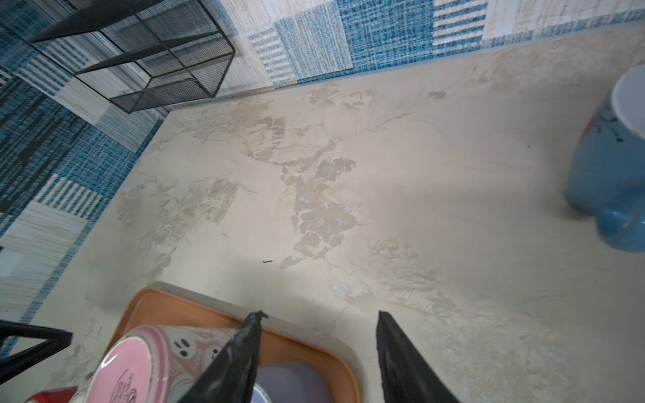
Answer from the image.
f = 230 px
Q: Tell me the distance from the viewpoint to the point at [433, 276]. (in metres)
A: 0.228 m
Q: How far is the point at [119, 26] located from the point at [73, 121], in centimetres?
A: 25.1 cm
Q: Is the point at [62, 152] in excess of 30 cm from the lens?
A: yes
